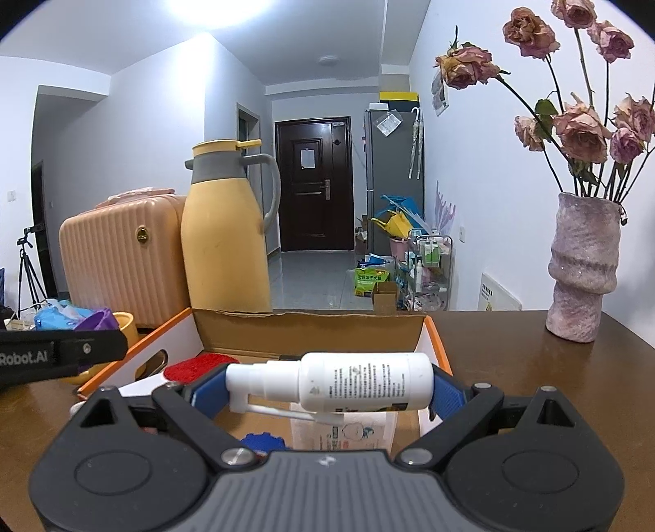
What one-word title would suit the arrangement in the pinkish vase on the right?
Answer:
Roses
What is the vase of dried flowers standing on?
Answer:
a brown table
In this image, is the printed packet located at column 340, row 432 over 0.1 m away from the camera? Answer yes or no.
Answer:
Yes.
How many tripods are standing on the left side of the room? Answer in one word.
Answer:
One
